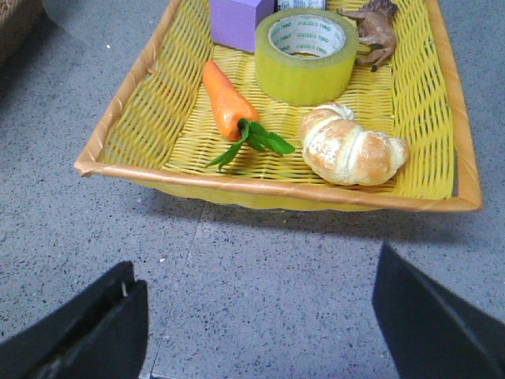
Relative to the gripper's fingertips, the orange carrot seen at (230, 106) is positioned 0.023 meters to the left, 0.009 meters up and 0.261 meters forward.
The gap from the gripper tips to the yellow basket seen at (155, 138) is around 0.268 meters.
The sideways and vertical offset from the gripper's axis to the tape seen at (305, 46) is 0.060 meters to the right and 0.057 meters up.
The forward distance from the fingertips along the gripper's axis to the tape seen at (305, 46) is 0.392 meters.
